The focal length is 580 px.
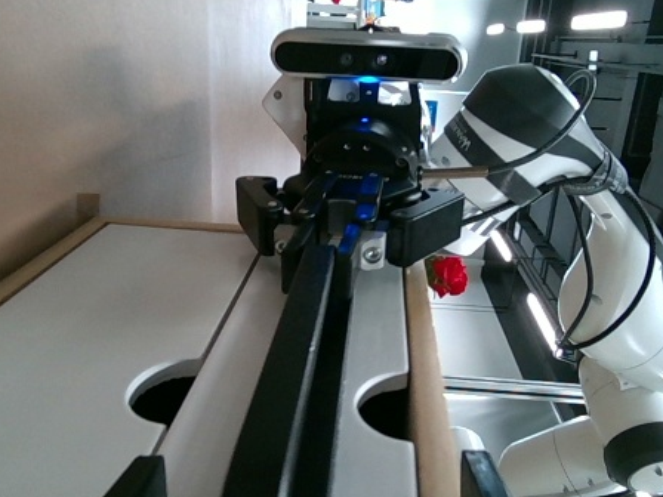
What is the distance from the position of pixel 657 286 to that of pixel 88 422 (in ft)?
1.830

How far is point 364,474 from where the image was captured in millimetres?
173

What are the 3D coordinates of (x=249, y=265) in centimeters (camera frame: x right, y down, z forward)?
(-4.5, 0.9, 31.9)

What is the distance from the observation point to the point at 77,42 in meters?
0.346

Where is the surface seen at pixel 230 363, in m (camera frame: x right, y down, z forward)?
(-0.040, 0.045, 0.227)

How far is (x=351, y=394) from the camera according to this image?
211 mm

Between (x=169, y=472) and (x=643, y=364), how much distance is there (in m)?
0.589

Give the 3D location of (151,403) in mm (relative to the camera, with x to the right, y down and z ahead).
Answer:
(-70, 60, 225)

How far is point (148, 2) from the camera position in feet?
1.456

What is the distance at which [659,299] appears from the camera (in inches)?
22.50

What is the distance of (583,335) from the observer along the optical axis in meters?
0.605

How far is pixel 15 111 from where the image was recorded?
29.1cm

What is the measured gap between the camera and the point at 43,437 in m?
0.189

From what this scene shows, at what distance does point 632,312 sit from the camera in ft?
1.863

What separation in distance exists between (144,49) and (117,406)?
324mm

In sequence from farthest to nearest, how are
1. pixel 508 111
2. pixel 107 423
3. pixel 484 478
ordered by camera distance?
pixel 508 111, pixel 107 423, pixel 484 478

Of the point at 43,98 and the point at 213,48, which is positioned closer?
the point at 43,98

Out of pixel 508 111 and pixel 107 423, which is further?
pixel 508 111

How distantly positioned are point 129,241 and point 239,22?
1.560 feet

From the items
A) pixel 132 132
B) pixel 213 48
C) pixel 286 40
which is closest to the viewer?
pixel 286 40

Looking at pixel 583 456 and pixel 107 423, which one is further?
pixel 583 456

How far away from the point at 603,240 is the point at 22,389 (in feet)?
1.685

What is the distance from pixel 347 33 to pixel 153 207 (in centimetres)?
21.8
